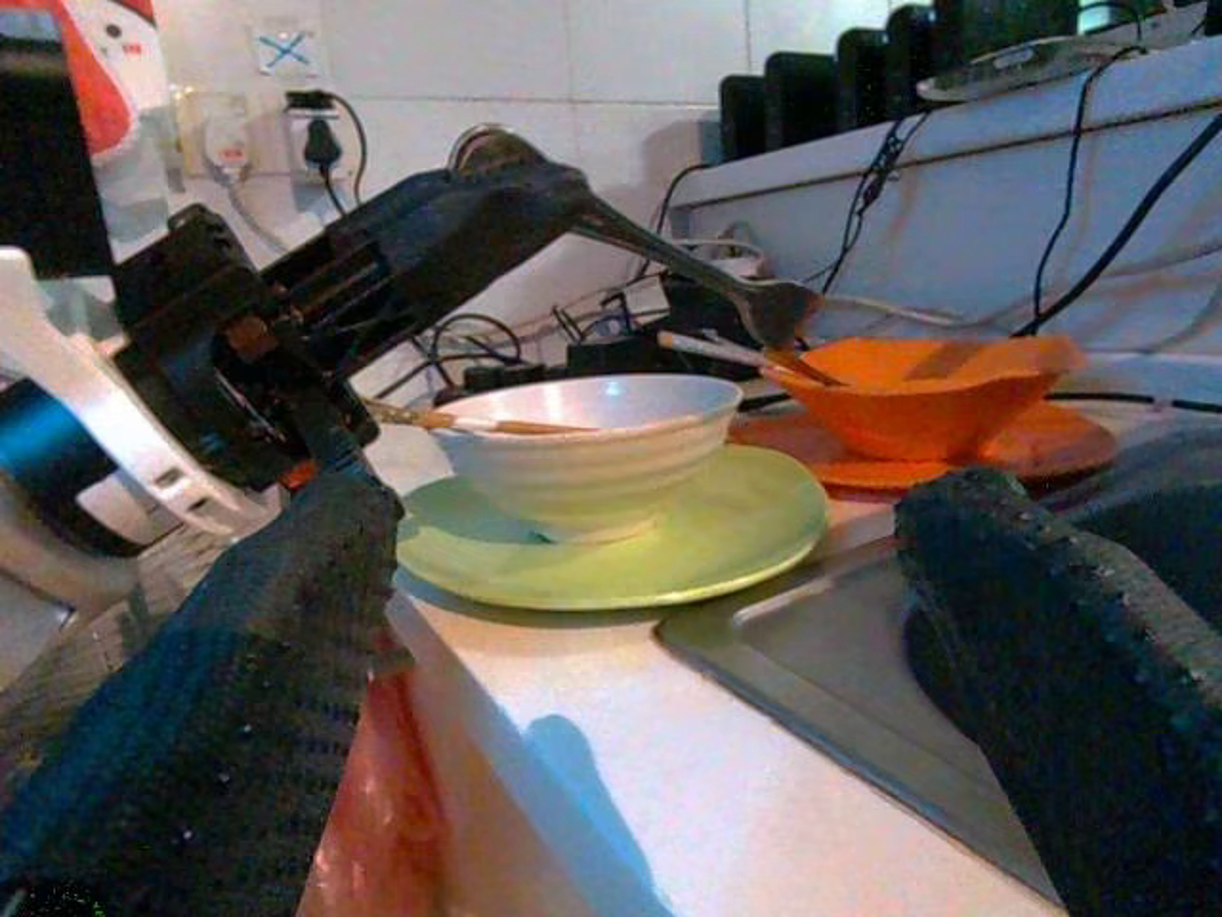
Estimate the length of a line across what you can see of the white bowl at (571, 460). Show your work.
Actual size ≈ 11.7 cm
Edge pixels: (455, 468), (714, 451)
Size in the image = √((714 - 455)² + (468 - 451)²) = 260 px
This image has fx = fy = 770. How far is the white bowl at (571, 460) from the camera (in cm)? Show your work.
Depth = focal length · actual size / size in the image = 770 · 11.7 / 260 = 34.6 cm
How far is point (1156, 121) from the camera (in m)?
0.50
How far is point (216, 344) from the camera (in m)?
0.17
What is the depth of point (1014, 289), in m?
0.60
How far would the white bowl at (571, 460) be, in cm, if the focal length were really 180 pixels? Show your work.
Depth = focal length · actual size / size in the image = 180 · 11.7 / 260 = 8.1 cm
